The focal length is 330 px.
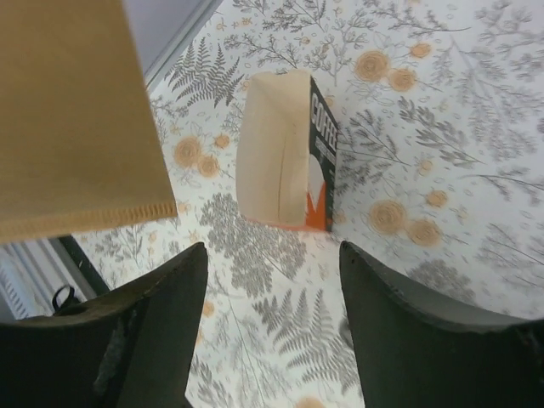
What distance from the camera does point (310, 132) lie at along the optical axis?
0.275m

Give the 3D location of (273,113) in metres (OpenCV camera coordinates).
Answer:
(-0.002, -0.081, 0.285)

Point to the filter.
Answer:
[72, 110]

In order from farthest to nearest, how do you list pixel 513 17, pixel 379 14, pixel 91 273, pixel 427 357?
pixel 91 273
pixel 379 14
pixel 513 17
pixel 427 357

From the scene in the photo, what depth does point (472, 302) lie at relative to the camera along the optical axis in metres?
0.333

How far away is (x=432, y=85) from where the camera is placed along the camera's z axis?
371 mm

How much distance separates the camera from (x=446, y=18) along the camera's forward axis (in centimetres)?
37.5

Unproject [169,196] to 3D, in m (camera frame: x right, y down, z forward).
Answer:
(-0.040, -0.004, 0.125)

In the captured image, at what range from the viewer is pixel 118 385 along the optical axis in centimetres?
6.7

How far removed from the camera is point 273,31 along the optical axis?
44.7cm

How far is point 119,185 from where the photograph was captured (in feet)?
0.357

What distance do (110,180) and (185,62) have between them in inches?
17.42

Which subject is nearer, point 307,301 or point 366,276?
point 366,276

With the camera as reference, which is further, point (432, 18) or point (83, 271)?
point (83, 271)

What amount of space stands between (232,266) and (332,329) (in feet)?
0.470

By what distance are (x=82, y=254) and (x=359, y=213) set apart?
42.3 centimetres

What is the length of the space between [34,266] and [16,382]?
0.613 meters

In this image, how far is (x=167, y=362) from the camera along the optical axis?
9.6 cm
